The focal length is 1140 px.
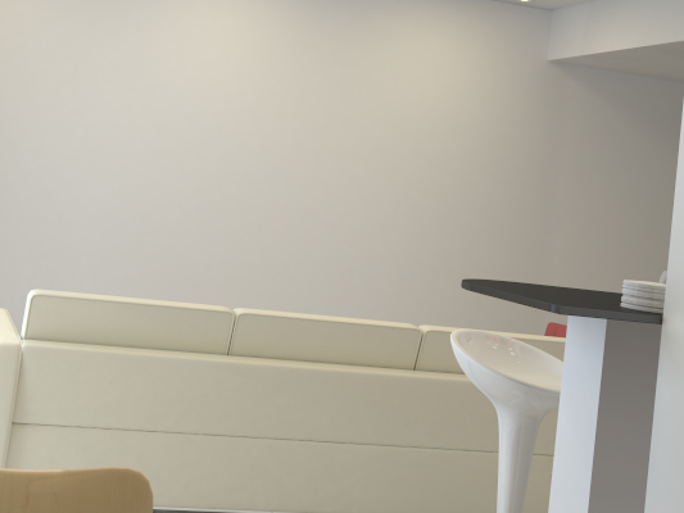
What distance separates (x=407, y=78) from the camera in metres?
9.12

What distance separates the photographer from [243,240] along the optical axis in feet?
28.8

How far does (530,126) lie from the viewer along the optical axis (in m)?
9.54

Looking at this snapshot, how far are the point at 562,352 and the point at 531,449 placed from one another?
1282 millimetres

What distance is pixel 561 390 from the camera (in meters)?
3.35

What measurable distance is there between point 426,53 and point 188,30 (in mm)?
1987

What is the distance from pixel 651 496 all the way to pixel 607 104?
7476mm

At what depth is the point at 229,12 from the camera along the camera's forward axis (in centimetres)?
857

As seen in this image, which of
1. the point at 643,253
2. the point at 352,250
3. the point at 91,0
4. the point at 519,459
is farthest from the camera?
the point at 643,253

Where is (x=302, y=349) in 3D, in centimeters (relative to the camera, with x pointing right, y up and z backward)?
(-16, -36, -453)

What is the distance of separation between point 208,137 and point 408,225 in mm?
1795

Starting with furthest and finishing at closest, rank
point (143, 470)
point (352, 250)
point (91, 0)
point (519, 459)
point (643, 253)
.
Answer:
point (643, 253)
point (352, 250)
point (91, 0)
point (143, 470)
point (519, 459)

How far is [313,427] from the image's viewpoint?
453 centimetres

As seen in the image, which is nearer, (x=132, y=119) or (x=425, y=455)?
(x=425, y=455)

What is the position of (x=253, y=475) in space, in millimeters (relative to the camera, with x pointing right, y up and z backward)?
(-345, -834, -4508)

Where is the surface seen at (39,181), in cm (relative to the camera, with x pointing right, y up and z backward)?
(-222, 54, -820)

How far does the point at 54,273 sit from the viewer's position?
8.30 m

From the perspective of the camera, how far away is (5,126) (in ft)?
26.5

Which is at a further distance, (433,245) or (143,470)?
(433,245)

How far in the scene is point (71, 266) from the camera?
833 centimetres

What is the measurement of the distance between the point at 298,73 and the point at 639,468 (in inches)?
237

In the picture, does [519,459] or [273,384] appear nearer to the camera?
[519,459]

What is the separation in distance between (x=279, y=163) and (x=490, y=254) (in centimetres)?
197
